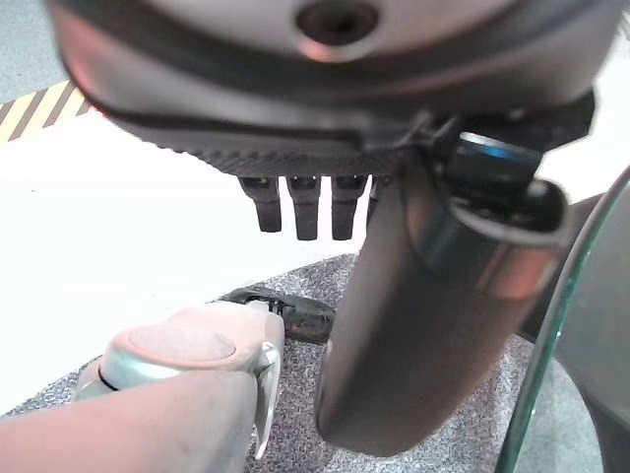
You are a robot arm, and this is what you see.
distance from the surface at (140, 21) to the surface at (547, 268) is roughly 11 cm
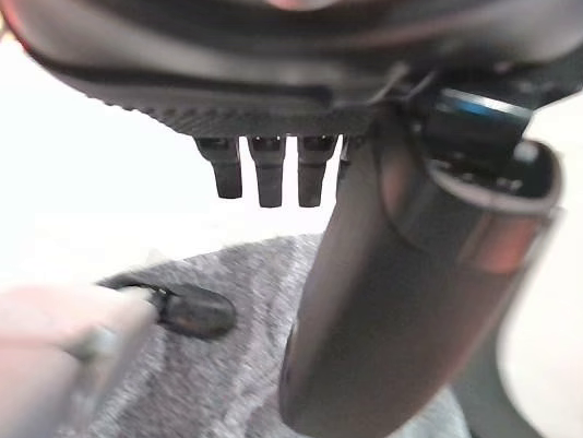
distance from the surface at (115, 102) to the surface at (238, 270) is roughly 46 cm
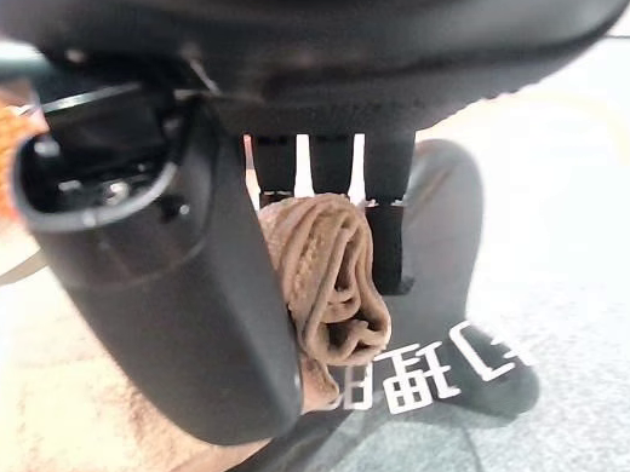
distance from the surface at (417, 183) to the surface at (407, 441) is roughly 11 cm
